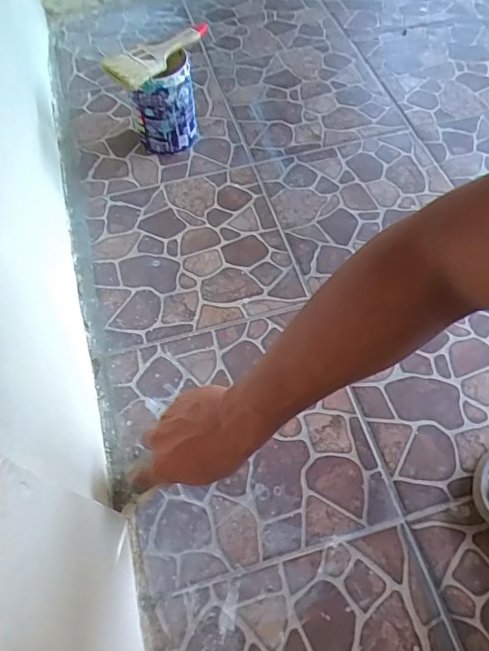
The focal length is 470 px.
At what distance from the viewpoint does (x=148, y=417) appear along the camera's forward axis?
579 mm

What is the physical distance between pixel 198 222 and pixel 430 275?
1.620 ft

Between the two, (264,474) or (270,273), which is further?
(270,273)

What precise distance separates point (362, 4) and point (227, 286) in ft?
2.632

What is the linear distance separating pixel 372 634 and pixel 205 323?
0.404 m

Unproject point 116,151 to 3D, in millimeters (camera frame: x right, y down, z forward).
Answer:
(-224, -303, 816)

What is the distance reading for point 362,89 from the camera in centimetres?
88.4

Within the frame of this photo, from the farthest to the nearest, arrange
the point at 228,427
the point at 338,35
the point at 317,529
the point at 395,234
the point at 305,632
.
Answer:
the point at 338,35, the point at 317,529, the point at 305,632, the point at 228,427, the point at 395,234

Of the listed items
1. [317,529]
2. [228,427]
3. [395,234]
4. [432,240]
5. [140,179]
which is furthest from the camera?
[140,179]

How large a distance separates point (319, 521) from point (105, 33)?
1.030m

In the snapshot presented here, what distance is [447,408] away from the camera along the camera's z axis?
1.892 feet

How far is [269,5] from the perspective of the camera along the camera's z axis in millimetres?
1036

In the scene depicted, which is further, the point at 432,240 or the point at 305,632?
the point at 305,632

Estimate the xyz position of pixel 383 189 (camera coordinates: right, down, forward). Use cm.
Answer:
(22.7, -22.2, 76.1)

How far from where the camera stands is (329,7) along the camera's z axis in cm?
103.5

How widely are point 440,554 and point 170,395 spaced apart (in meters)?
0.354

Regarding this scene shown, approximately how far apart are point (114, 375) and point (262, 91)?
0.618 meters

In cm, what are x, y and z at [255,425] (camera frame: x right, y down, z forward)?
(1.0, 8.6, 40.2)

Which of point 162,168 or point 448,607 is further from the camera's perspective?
point 162,168

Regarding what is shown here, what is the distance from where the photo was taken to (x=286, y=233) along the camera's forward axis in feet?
2.368

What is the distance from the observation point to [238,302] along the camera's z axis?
26.02 inches

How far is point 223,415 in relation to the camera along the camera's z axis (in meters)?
0.425

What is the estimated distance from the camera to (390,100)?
2.857 ft
